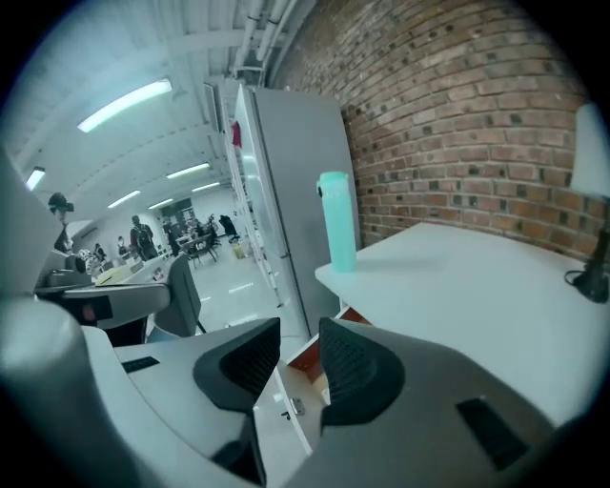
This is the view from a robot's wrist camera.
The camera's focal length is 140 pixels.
Question: Work out how far the surface at (204, 129) is from the camera's viewpoint. [feet] Round it. Number only.
Answer: 7

Question: Locate the drawer with one point.
Answer: (303, 359)

